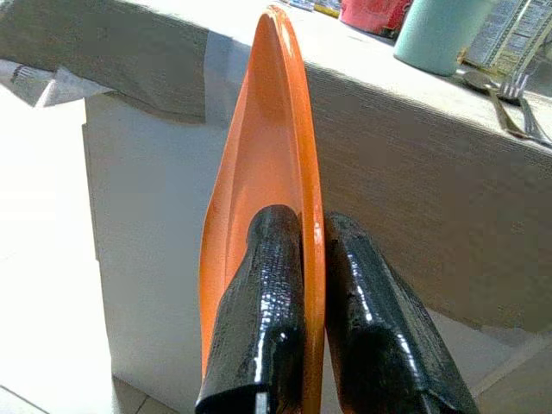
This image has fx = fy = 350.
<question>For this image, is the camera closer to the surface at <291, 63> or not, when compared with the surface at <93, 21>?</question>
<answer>yes</answer>
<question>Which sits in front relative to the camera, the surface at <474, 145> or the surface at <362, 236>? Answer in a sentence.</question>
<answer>Depth-wise, of the surface at <474, 145> and the surface at <362, 236>, the nearer is the surface at <362, 236>.</answer>
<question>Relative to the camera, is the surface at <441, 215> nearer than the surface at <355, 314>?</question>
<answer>no</answer>
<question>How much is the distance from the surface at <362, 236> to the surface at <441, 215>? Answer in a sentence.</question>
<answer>The vector from the surface at <362, 236> to the surface at <441, 215> has a length of 9.9 inches.</answer>
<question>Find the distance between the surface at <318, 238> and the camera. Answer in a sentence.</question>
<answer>In this image, the depth of the surface at <318, 238> is roughly 2.8 inches.</answer>
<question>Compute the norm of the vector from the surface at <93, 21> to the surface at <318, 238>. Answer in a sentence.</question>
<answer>The straight-line distance between the surface at <93, 21> and the surface at <318, 238> is 14.0 inches.</answer>
